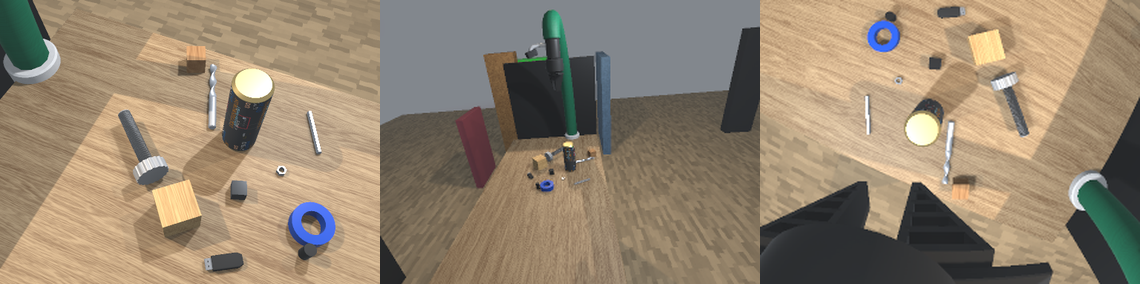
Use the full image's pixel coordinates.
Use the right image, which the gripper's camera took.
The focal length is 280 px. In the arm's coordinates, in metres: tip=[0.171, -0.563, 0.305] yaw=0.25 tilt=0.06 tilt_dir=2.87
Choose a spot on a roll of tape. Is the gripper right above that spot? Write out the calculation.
Roll of tape: pixel (877, 29)
Going straight down, the gripper lands at: (928, 113)
Gap right in the image ≈ -0.100 m
Gap up in the image ≈ 0.133 m
Image right, in the arm's axes = (cos(yaw), sin(yaw)) = (cos(0.25), sin(0.25)) = (0.969, 0.247)
Image up, in the arm's axes = (-sin(yaw), cos(yaw)) = (-0.247, 0.969)
Move = gap right × image right + gap up × image up = -0.100 × (0.969, 0.247) + 0.133 × (-0.247, 0.969) = (-0.130, 0.104) m
Goal = tip + move = (0.171, -0.563) + (-0.130, 0.104) = (0.041, -0.459) m
Distance to move = √((-0.130)² + 0.104²) = 0.166 m
Lined up (within 0.02 m)? 0.166 ≥ 0.02, so no
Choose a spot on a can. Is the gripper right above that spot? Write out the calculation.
Can: pixel (924, 123)
Going straight down, the gripper lands at: (928, 113)
Gap right in the image ≈ -0.005 m
Gap up in the image ≈ -0.013 m
Image right, in the arm's axes = (cos(yaw), sin(yaw)) = (cos(0.25), sin(0.25)) = (0.969, 0.247)
Image up, in the arm's axes = (-sin(yaw), cos(yaw)) = (-0.247, 0.969)
Move = gap right × image right + gap up × image up = -0.005 × (0.969, 0.247) + (-0.013) × (-0.247, 0.969) = (-0.002, -0.014) m
Goal = tip + move = (0.171, -0.563) + (-0.002, -0.014) = (0.169, -0.577) m
Distance to move = √((-0.002)² + (-0.014)²) = 0.014 m
Lined up (within 0.02 m)? 0.014 < 0.02, so yes
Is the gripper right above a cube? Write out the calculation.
Cube: pixel (935, 63)
Going straight down, the gripper lands at: (928, 113)
Gap right in the image ≈ 0.003 m
Gap up in the image ≈ 0.069 m
Image right, in the arm's axes = (cos(yaw), sin(yaw)) = (cos(0.25), sin(0.25)) = (0.969, 0.247)
Image up, in the arm's axes = (-sin(yaw), cos(yaw)) = (-0.247, 0.969)
Move = gap right × image right + gap up × image up = 0.003 × (0.969, 0.247) + 0.069 × (-0.247, 0.969) = (-0.014, 0.068) m
Goal = tip + move = (0.171, -0.563) + (-0.014, 0.068) = (0.157, -0.495) m
Distance to move = √((-0.014)² + 0.068²) = 0.069 m
Lined up (within 0.02 m)? 0.069 ≥ 0.02, so no
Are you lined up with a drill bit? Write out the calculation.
Drill bit: pixel (948, 150)
Going straight down, the gripper lands at: (928, 113)
Gap right in the image ≈ 0.027 m
Gap up in the image ≈ -0.091 m
Image right, in the arm's axes = (cos(yaw), sin(yaw)) = (cos(0.25), sin(0.25)) = (0.969, 0.247)
Image up, in the arm's axes = (-sin(yaw), cos(yaw)) = (-0.247, 0.969)
Move = gap right × image right + gap up × image up = 0.027 × (0.969, 0.247) + (-0.091) × (-0.247, 0.969) = (0.049, -0.082) m
Goal = tip + move = (0.171, -0.563) + (0.049, -0.082) = (0.220, -0.645) m
Distance to move = √(0.049² + (-0.082)²) = 0.096 m
Lined up (within 0.02 m)? 0.096 ≥ 0.02, so no
